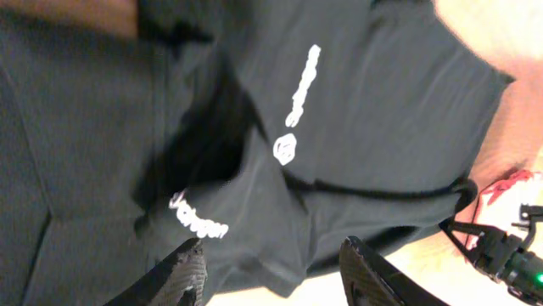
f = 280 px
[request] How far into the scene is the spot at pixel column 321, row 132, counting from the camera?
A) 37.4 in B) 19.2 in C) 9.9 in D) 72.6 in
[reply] C
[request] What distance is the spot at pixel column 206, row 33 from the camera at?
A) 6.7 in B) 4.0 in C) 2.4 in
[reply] A
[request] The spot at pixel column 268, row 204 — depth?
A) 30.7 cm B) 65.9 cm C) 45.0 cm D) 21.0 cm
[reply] D
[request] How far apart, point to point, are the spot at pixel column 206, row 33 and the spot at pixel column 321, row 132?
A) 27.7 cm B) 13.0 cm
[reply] B
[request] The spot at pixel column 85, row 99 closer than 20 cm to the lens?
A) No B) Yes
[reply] B
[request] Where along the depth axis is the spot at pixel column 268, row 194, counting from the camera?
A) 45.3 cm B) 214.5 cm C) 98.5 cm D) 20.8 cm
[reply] D
